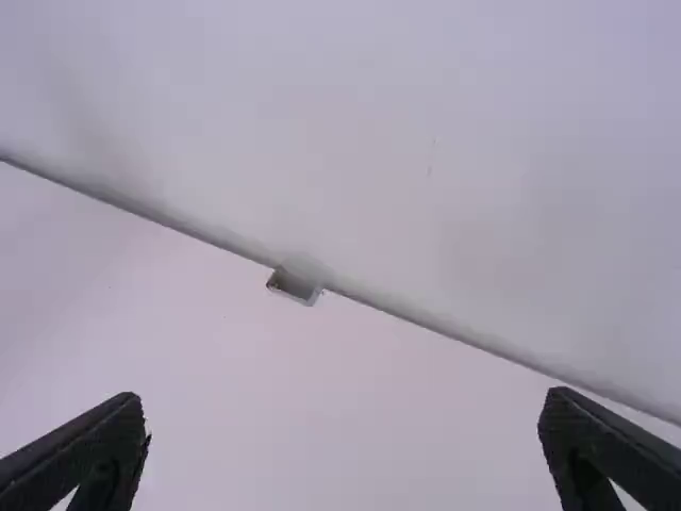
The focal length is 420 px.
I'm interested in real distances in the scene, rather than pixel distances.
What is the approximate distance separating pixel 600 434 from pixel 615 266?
0.35 meters

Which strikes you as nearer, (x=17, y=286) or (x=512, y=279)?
(x=512, y=279)

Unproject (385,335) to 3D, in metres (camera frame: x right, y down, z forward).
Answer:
(0.051, 0.087, 0.485)

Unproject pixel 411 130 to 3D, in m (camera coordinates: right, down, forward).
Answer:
(0.059, -0.110, 0.353)

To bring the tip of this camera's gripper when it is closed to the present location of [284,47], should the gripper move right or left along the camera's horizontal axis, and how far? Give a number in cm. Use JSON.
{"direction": "left", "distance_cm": 4.8}

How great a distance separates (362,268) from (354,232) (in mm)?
55

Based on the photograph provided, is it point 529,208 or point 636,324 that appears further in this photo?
point 636,324

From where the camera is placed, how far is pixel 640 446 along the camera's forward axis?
65 millimetres

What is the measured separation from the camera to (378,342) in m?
0.48

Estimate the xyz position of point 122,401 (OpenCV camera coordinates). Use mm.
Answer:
(-46, 30, 87)

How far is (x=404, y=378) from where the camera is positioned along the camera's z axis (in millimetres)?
454

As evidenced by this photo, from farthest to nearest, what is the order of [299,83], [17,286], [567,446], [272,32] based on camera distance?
1. [17,286]
2. [299,83]
3. [272,32]
4. [567,446]

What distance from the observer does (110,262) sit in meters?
0.52

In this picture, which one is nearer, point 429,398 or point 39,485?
point 39,485

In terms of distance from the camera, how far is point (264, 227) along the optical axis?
520 mm

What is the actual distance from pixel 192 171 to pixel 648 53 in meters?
0.45

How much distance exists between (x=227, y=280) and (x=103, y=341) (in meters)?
0.15

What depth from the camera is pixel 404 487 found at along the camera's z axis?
1.262ft

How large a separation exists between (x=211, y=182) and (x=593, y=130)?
395 mm

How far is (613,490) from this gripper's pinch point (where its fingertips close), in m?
0.06

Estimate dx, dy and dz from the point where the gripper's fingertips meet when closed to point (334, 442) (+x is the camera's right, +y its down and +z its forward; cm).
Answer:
(-0.8, 14.2, 31.1)

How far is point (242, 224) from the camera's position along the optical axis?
1.746 ft

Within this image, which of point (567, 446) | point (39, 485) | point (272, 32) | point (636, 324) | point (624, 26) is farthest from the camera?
point (636, 324)

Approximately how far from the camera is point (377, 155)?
384 millimetres

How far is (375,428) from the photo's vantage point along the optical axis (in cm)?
41.7

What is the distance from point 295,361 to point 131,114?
1.107 feet

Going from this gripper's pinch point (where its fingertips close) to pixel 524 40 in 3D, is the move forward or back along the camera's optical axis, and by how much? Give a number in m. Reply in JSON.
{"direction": "forward", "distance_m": 0.182}
